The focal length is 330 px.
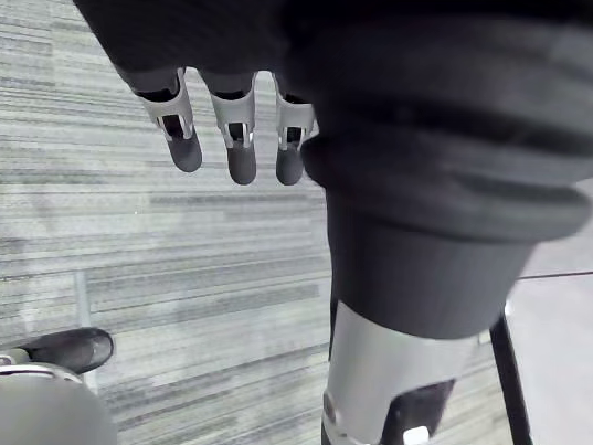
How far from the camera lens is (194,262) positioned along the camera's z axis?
61.2 centimetres

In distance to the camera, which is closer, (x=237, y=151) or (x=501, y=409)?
(x=237, y=151)

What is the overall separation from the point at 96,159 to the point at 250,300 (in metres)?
0.365

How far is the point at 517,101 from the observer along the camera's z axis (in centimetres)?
4.4

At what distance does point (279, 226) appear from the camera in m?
0.701

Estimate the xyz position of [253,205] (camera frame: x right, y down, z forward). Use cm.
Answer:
(-8.8, -3.4, 68.3)

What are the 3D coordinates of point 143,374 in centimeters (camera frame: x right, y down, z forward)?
(-24.9, 24.8, 54.6)

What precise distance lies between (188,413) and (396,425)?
598 mm

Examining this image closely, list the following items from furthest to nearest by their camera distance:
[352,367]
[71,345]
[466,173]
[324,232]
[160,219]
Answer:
[324,232], [160,219], [71,345], [352,367], [466,173]

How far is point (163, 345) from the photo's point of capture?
0.567m

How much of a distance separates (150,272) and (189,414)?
24.9 centimetres

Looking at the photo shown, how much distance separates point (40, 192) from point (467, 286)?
2.103ft

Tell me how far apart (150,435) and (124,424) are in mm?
45

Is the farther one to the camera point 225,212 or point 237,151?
point 225,212

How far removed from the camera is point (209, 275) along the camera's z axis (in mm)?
619

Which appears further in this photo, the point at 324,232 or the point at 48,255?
the point at 324,232

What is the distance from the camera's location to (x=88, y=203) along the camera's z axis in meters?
0.555

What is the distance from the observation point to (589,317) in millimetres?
788

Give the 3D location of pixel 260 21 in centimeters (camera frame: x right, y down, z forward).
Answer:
(-0.7, -3.7, 6.2)

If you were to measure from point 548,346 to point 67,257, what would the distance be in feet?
3.686

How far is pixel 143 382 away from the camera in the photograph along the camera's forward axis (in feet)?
1.785

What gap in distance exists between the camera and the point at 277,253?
27.06 inches

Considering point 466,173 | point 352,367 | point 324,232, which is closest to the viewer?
point 466,173
